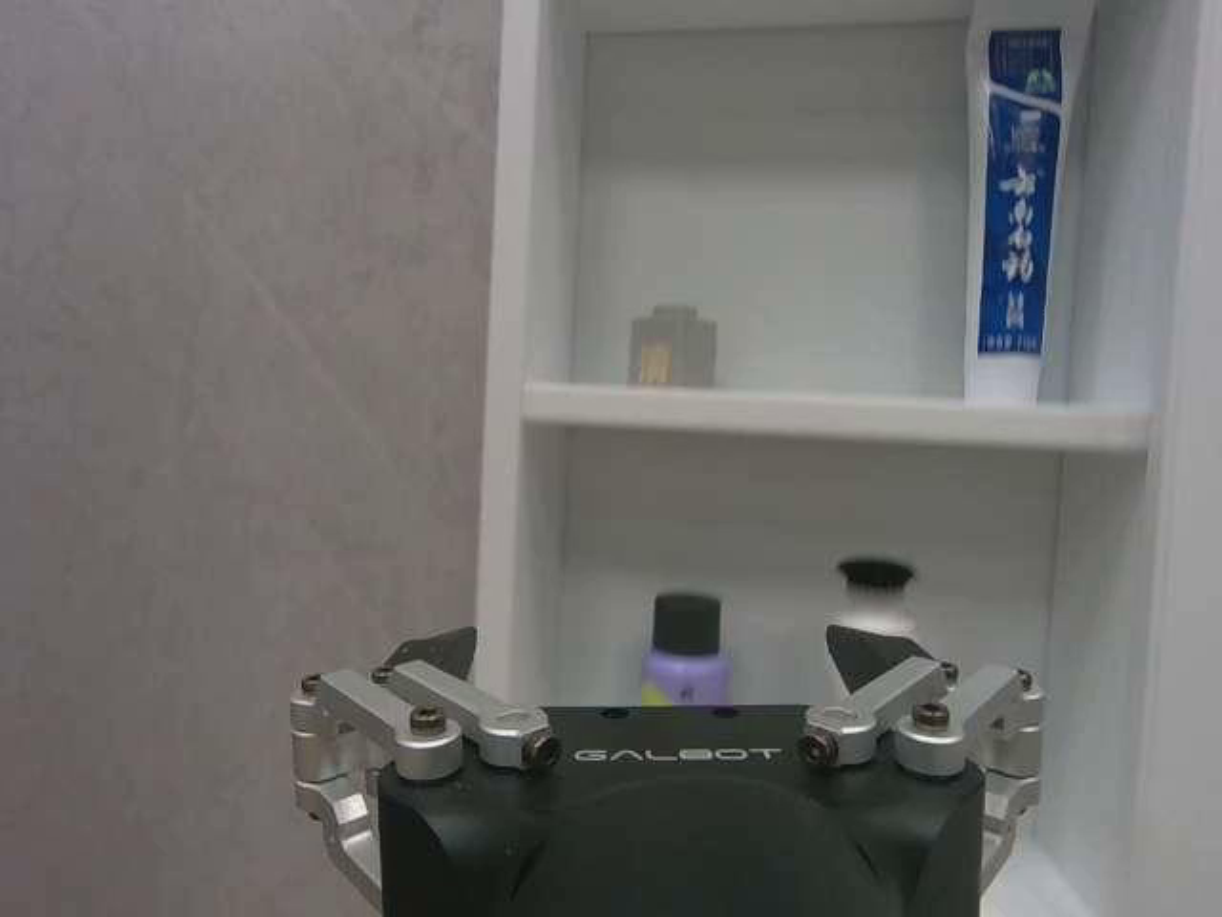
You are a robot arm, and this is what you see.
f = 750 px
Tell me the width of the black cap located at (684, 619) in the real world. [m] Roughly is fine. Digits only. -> 0.03
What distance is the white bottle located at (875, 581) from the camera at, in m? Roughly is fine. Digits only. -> 0.34
